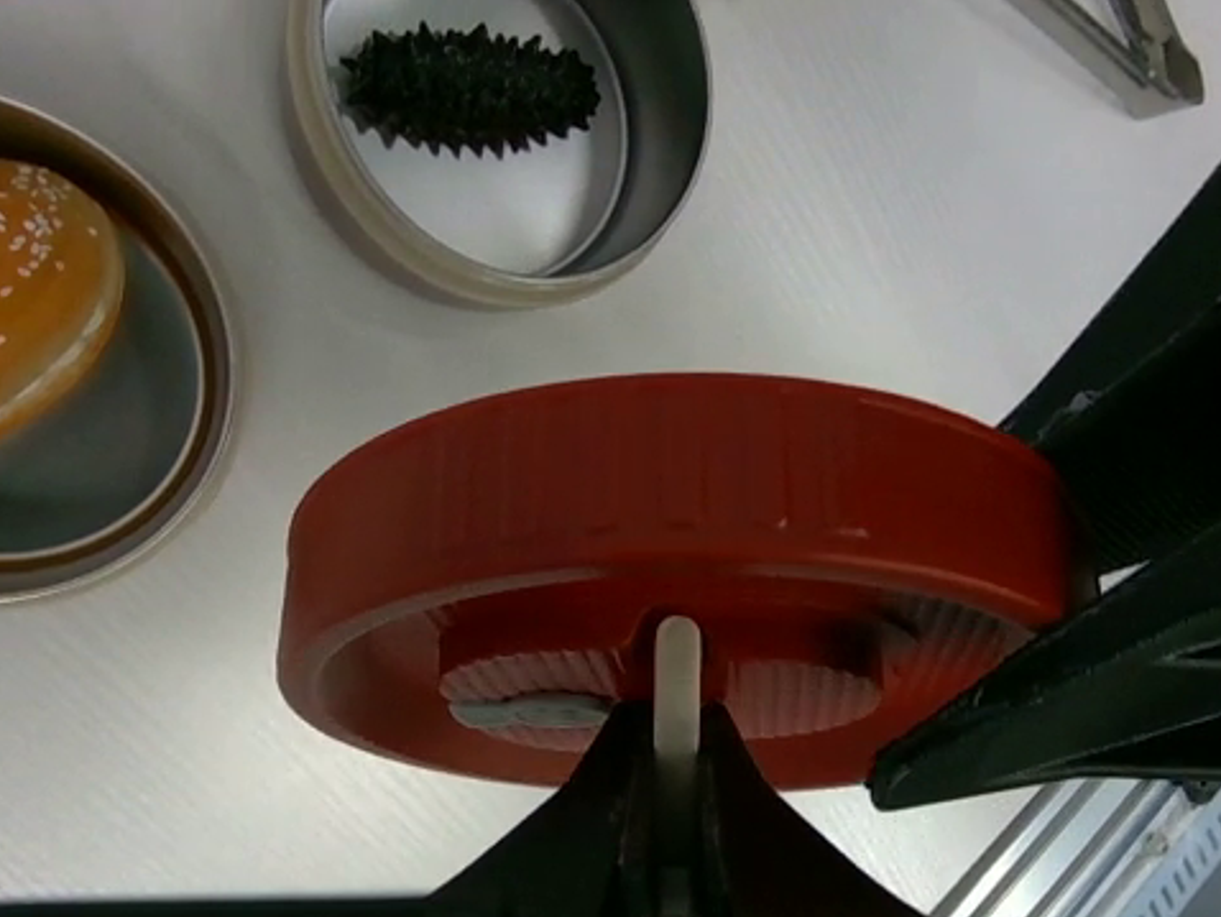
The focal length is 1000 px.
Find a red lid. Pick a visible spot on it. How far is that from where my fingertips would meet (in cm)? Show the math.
Where the fingertips would meet: at (670, 727), depth ~ 14.9 cm
Red lid: at (864, 545), depth ~ 9.8 cm
Forward = object depth - fingertip depth = 9.8 - 14.9 = -5.1 cm
Right of the fingertips ~ 1.9 cm
Down from the fingertips ~ -2.4 cm
Straight-line distance = sqrt(forward**2 + right**2 + down**2) = sqrt((-5.1)**2 + 1.9**2 + (-2.4)**2) = 5.9 cm
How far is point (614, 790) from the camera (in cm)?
10.6
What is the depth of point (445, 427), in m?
0.11
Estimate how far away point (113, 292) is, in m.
0.24
